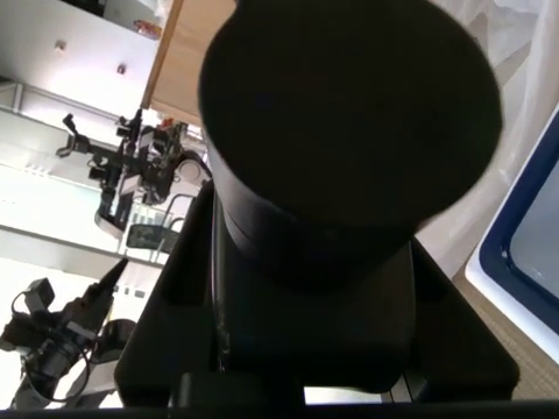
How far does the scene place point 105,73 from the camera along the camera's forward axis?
12.986 feet

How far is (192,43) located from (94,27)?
3926 millimetres

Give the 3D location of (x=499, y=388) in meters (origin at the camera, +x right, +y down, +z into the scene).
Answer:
(0.040, 0.032, 0.071)

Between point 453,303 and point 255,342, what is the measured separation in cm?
4.8

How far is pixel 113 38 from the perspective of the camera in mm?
3866

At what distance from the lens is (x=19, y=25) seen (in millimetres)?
3658

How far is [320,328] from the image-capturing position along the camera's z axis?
6.9cm

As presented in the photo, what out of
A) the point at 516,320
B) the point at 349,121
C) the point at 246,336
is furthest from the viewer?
the point at 516,320

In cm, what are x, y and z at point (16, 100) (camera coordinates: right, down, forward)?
(-282.4, -117.2, 385.4)

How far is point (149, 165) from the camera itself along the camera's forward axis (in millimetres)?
1653

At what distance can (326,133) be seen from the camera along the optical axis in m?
0.045

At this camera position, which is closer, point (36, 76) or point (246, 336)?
point (246, 336)

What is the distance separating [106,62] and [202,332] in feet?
14.948

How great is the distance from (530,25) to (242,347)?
0.308m

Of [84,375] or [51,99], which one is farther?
[51,99]

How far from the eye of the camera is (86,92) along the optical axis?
3.982m

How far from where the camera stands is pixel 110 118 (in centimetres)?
402.1

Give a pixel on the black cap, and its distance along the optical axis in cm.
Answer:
[348, 128], 4.5 cm
